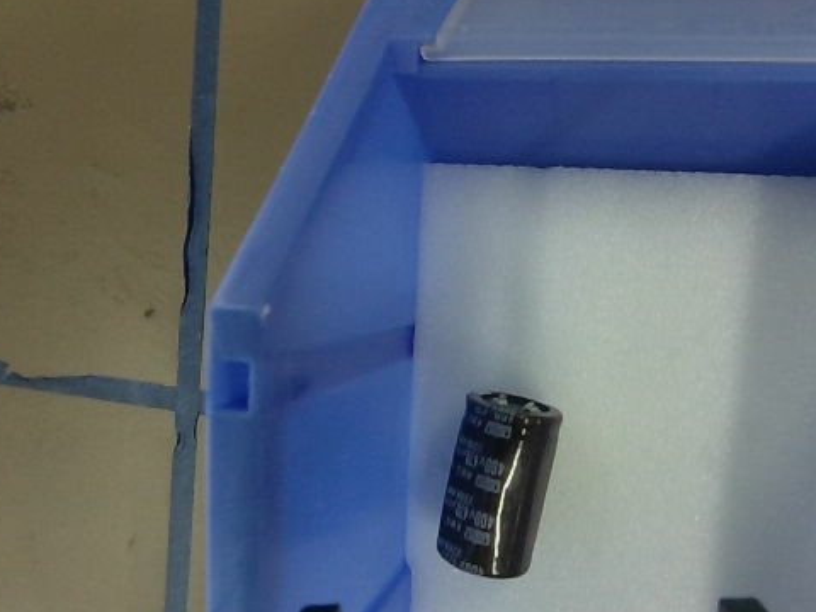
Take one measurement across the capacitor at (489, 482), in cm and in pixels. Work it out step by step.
Real size ≈ 2.9 cm
Edges: (450, 474), (544, 495)
Apparent size = √((544 - 450)² + (495 - 474)²) = 96 px
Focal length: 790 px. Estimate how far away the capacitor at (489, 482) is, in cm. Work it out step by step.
Depth = focal length · real size / apparent size = 790 · 2.9 / 96 = 23.9 cm
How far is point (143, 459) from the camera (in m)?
0.319
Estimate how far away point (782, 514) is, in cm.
25.0
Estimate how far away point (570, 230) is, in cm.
25.6
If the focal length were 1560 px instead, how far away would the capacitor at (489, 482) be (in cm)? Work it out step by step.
Depth = focal length · real size / apparent size = 1560 · 2.9 / 96 = 47.1 cm
